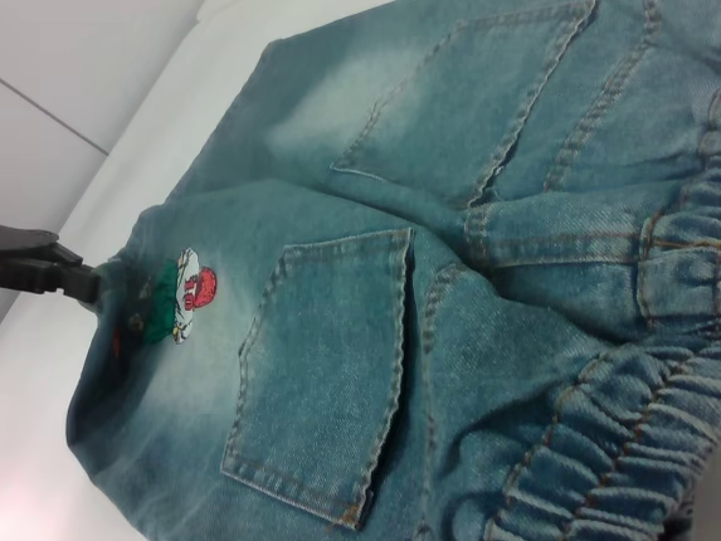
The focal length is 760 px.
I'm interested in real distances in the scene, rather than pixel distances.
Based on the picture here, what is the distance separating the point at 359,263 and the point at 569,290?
0.348 ft

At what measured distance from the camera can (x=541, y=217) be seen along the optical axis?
255mm

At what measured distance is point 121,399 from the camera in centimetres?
48.7

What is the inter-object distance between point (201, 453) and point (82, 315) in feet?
1.098

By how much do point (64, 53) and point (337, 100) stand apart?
1.710 feet

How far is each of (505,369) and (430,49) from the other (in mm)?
262

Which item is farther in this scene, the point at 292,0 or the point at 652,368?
the point at 292,0

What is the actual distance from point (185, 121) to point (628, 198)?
1.940ft

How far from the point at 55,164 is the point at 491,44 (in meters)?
0.647

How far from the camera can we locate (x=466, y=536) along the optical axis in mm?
213

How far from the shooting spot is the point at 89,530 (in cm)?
44.1

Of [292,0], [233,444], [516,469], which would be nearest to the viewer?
[516,469]

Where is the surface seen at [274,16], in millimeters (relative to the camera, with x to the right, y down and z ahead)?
(-81, -240, 729)

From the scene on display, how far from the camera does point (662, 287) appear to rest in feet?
0.693

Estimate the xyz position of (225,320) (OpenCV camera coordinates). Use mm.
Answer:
(-73, 27, 415)

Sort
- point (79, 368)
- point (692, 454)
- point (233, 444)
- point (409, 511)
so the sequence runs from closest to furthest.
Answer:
point (692, 454) → point (409, 511) → point (233, 444) → point (79, 368)

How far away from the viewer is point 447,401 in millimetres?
239

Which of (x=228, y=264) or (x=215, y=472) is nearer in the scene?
(x=215, y=472)

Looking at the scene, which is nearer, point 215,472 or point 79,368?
point 215,472

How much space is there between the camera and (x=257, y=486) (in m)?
0.318

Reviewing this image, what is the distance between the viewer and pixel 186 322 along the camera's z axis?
0.456m

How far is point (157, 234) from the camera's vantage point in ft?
1.817

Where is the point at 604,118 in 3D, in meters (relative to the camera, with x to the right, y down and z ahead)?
(0.092, -0.057, 0.288)
